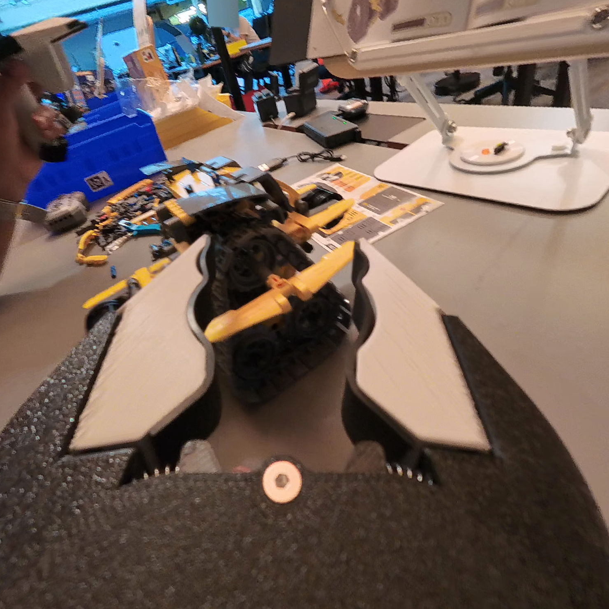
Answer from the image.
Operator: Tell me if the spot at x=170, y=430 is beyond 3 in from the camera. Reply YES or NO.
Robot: NO
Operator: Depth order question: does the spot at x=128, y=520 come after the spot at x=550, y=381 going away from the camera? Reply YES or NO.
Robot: NO
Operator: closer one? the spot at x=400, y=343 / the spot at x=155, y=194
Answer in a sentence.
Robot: For the spot at x=400, y=343 versus the spot at x=155, y=194, closer to the camera is the spot at x=400, y=343.
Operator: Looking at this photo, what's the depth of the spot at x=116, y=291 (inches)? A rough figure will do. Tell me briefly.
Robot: The spot at x=116, y=291 is at a depth of 9 in.
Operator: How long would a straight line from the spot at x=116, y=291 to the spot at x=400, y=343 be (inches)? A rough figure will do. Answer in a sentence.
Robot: The direct distance between the spot at x=116, y=291 and the spot at x=400, y=343 works out to 8 in.
